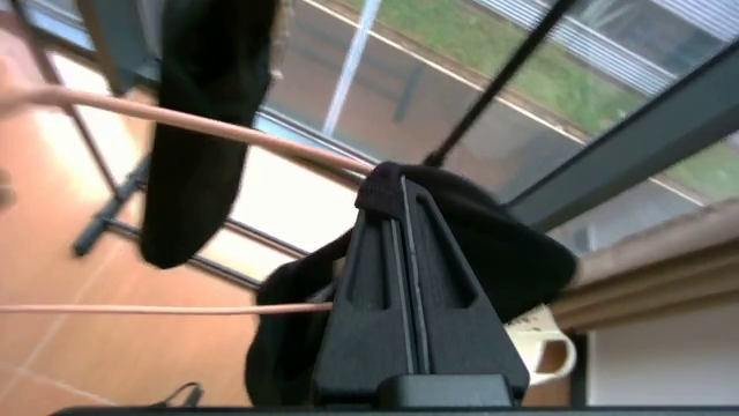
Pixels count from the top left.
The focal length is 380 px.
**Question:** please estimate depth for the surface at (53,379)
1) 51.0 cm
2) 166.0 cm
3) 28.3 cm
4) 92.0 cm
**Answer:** 4)

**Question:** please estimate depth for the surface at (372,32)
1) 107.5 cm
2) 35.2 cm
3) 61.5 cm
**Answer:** 1)

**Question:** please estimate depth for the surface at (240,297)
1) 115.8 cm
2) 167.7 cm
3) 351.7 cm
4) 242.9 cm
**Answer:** 1)

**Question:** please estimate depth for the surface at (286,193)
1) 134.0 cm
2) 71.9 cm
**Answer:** 1)

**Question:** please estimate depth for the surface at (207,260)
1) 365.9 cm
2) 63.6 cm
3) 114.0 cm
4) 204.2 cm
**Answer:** 3)

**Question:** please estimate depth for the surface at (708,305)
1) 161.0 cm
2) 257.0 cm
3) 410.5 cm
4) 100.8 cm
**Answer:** 4)

